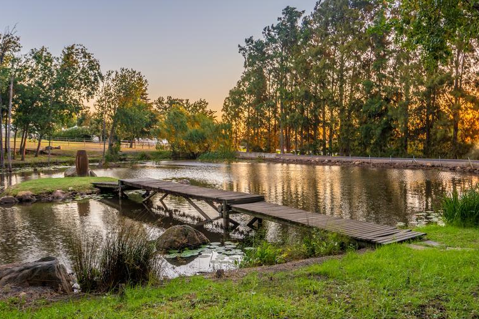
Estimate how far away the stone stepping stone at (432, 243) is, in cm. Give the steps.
Edge pixels: (419, 242), (442, 246)
True size ≈ 35.3 cm
Apparent size = sqrt((442 - 419)^2 + (246 - 242)^2) = 23 px
Focal length ≈ 380 px
Distance = focal length * true size / apparent size = 380 * 35.3 / 23 = 583.2 cm
